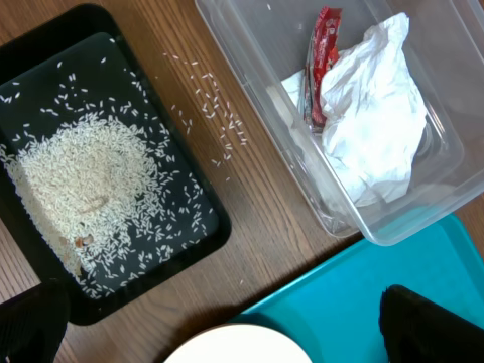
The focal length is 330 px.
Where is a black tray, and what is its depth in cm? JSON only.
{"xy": [82, 29], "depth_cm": 33.2}
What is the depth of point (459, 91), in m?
0.33
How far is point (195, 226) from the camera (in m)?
0.36
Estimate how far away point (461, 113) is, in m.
0.34
